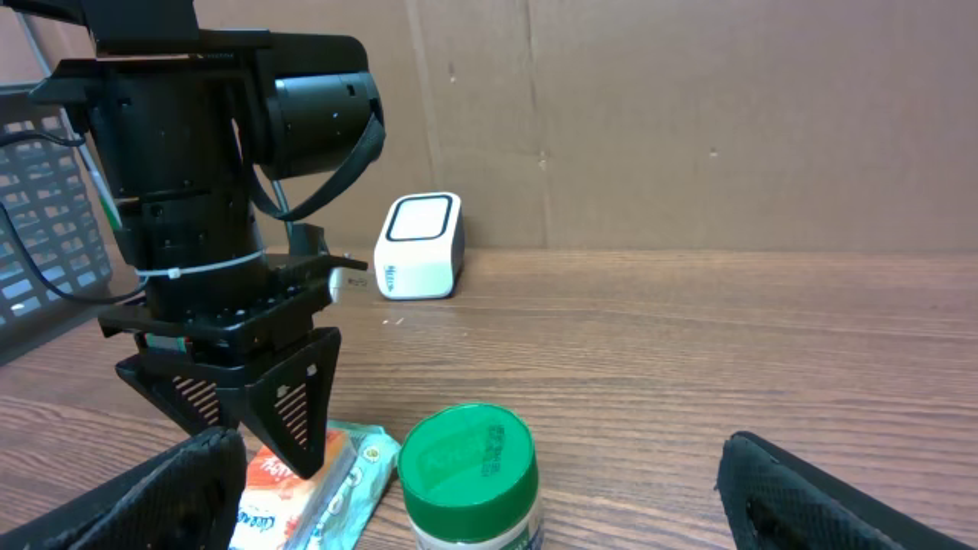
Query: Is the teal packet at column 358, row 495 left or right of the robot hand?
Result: Left
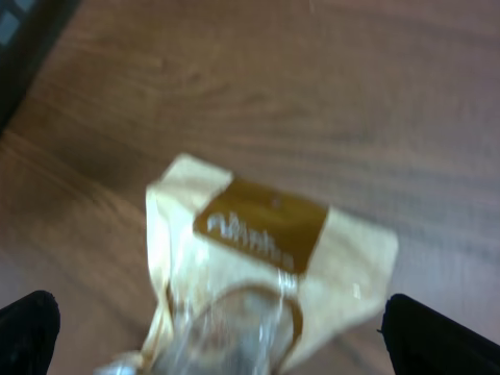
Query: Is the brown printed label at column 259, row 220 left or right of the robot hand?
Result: Right
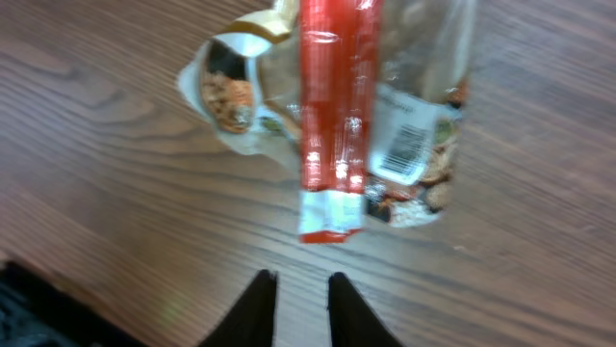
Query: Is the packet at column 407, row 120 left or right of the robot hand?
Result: Right
